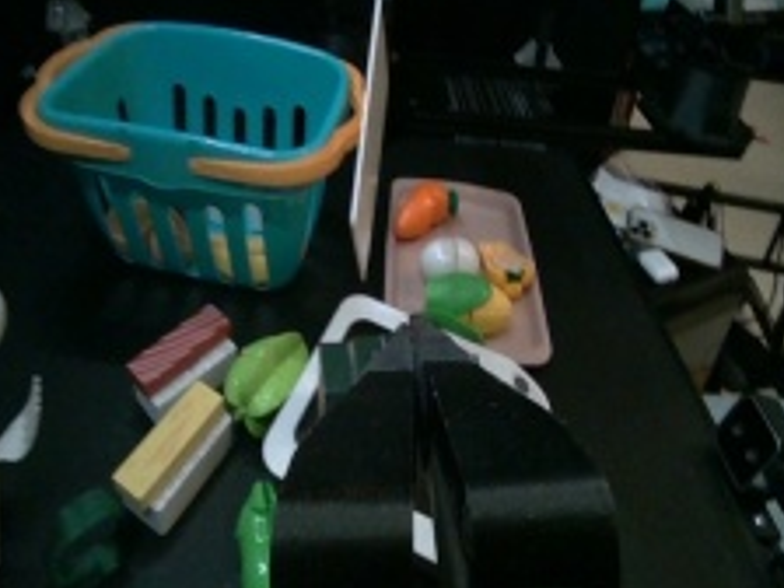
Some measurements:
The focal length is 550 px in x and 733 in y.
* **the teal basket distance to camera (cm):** 39.0
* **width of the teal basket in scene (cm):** 23.5
